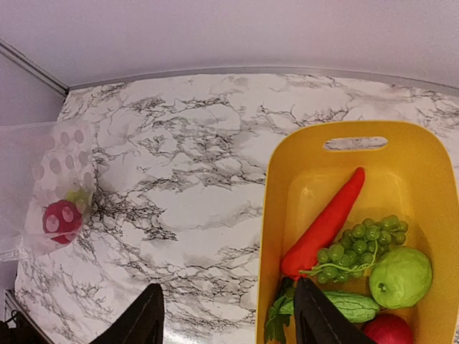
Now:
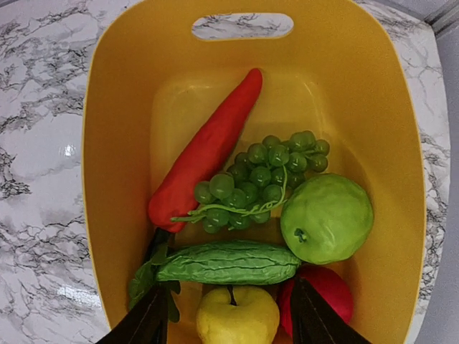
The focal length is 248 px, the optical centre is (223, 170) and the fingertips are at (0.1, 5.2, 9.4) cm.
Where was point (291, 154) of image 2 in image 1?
[381, 232]
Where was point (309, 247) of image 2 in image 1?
[386, 295]
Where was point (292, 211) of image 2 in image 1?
[378, 270]
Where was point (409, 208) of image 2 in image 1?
[457, 272]
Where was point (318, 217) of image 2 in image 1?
[394, 275]
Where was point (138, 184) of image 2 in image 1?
[279, 246]
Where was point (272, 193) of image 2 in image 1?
[366, 258]
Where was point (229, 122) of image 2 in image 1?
[342, 208]
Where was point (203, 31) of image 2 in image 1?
[329, 145]
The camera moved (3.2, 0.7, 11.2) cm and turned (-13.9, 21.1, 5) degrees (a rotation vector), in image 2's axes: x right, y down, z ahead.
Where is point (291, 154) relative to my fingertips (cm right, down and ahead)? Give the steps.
In image 1: (381, 232)
Lens distortion: too large to triangulate
Depth by eye ~ 21.2 cm
Right of the camera ~ 6.0 cm
Down from the camera ~ -1.4 cm
Offset = (right, down, depth) - fingertips = (6.0, -1.4, 21.2) - (0.1, 5.2, 9.4) = (5.9, -6.6, 11.8) cm
Between the fingers? no
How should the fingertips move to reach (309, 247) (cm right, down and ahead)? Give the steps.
In image 1: (386, 295)
Lens distortion: too large to triangulate
Depth by eye ~ 17.7 cm
Right of the camera ~ 6.6 cm
Down from the camera ~ 6.0 cm
Offset = (right, down, depth) - fingertips = (6.6, 6.0, 17.7) - (0.1, 5.2, 9.4) = (6.5, 0.8, 8.3) cm
Between the fingers? no
